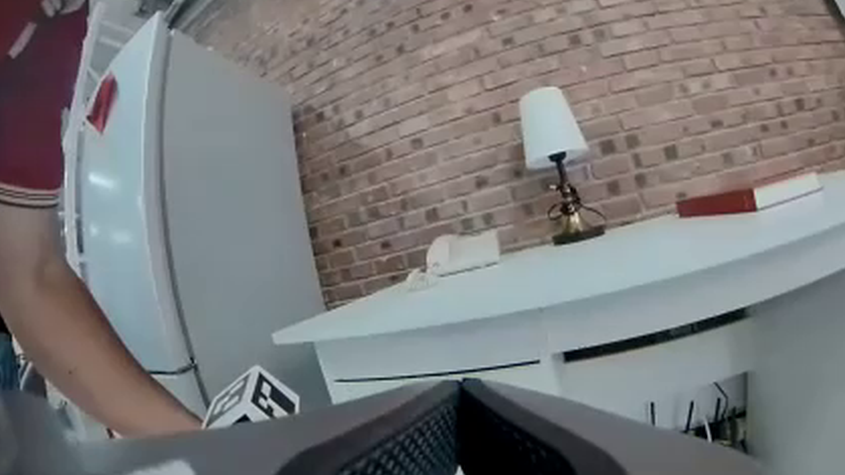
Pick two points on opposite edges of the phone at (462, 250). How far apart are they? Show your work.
Physical size: about 17.0 cm
Endpoints: (427, 258), (498, 244)
Size in pixels = sqrt((498 - 427)^2 + (258 - 244)^2) = 72 px
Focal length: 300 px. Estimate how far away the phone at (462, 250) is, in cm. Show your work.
Depth = focal length * physical size / size in pixels = 300 * 17.0 / 72 = 70.8 cm
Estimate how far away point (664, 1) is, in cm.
73.0
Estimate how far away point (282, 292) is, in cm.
79.8
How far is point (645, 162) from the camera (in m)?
0.786
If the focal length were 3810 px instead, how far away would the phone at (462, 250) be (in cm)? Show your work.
Depth = focal length * physical size / size in pixels = 3810 * 17.0 / 72 = 899.6 cm
